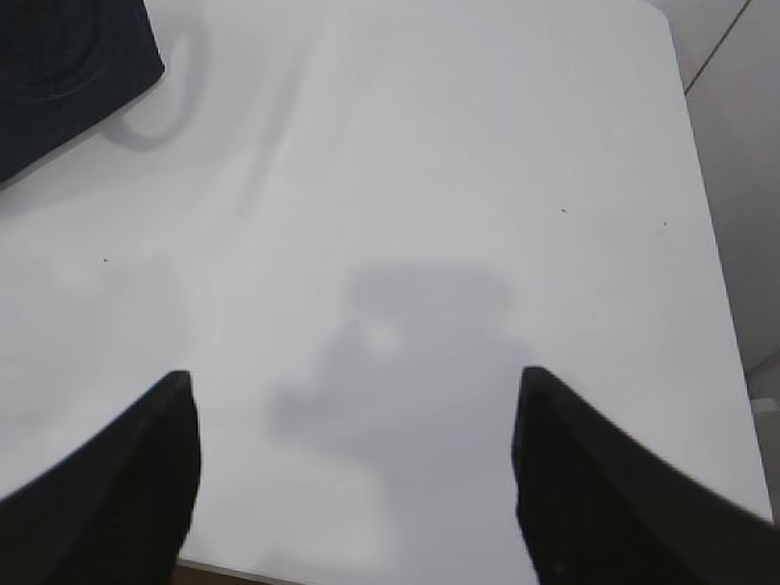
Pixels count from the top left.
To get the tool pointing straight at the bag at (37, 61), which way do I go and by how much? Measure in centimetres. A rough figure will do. 16 cm to the left, 3 cm up
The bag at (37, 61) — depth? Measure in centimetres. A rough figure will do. approx. 34 cm
